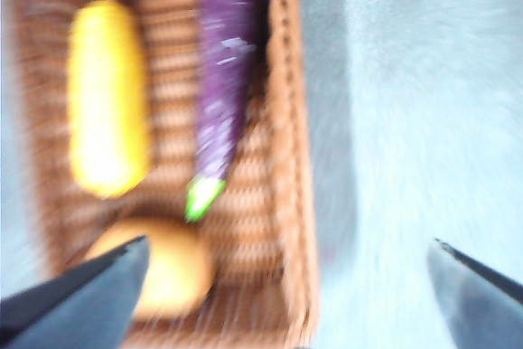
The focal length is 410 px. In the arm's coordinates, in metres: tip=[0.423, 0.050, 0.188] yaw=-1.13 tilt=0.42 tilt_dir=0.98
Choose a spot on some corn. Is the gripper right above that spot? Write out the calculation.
Corn: pixel (107, 98)
Where the gripper would land: (344, 200)
Error right in the image ≈ -0.153 m
Error up in the image ≈ 0.068 m
Image right, in the arm's axes = (cos(yaw), sin(yaw)) = (cos(-1.13), sin(-1.13)) = (0.427, -0.904)
Image up, in the arm's axes = (-sin(yaw), cos(yaw)) = (0.904, 0.427)
Move = error right × image right + error up × image up = -0.153 × (0.427, -0.904) + 0.068 × (0.904, 0.427) = (-0.004, 0.167) m
New position = tip + move = (0.423, 0.050) + (-0.004, 0.167) = (0.419, 0.217) m
Length of the move = √((-0.004)² + 0.167²) = 0.167 m
Lined up (within 0.02 m)? 0.167 ≥ 0.02, so no
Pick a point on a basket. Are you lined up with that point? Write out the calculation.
Basket: pixel (294, 179)
Where the gripper would land: (344, 200)
Error right in the image ≈ -0.025 m
Error up in the image ≈ 0.017 m
Image right, in the arm's axes = (cos(yaw), sin(yaw)) = (cos(-1.13), sin(-1.13)) = (0.427, -0.904)
Image up, in the arm's axes = (-sin(yaw), cos(yaw)) = (0.904, 0.427)
Move = error right × image right + error up × image up = -0.025 × (0.427, -0.904) + 0.017 × (0.904, 0.427) = (0.005, 0.030) m
New position = tip + move = (0.423, 0.050) + (0.005, 0.030) = (0.428, 0.080) m
Length of the move = √(0.005² + 0.030²) = 0.030 m
Lined up (within 0.02 m)? 0.030 ≥ 0.02, so no
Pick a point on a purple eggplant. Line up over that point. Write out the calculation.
Purple eggplant: pixel (227, 61)
Where the gripper would land: (344, 200)
Error right in the image ≈ -0.071 m
Error up in the image ≈ 0.091 m
Image right, in the arm's axes = (cos(yaw), sin(yaw)) = (cos(-1.13), sin(-1.13)) = (0.427, -0.904)
Image up, in the arm's axes = (-sin(yaw), cos(yaw)) = (0.904, 0.427)
Move = error right × image right + error up × image up = -0.071 × (0.427, -0.904) + 0.091 × (0.904, 0.427) = (0.052, 0.103) m
New position = tip + move = (0.423, 0.050) + (0.052, 0.103) = (0.475, 0.153) m
Length of the move = √(0.052² + 0.103²) = 0.115 m
Already lined up (within 0.02 m)? 0.115 ≥ 0.02, so no
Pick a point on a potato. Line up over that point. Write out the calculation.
Potato: pixel (163, 264)
Where the gripper would land: (344, 200)
Error right in the image ≈ -0.112 m
Error up in the image ≈ -0.040 m
Image right, in the arm's axes = (cos(yaw), sin(yaw)) = (cos(-1.13), sin(-1.13)) = (0.427, -0.904)
Image up, in the arm's axes = (-sin(yaw), cos(yaw)) = (0.904, 0.427)
Move = error right × image right + error up × image up = -0.112 × (0.427, -0.904) + (-0.040) × (0.904, 0.427) = (-0.084, 0.084) m
New position = tip + move = (0.423, 0.050) + (-0.084, 0.084) = (0.339, 0.134) m
Length of the move = √((-0.084)² + 0.084²) = 0.119 m
Already lined up (within 0.02 m)? 0.119 ≥ 0.02, so no
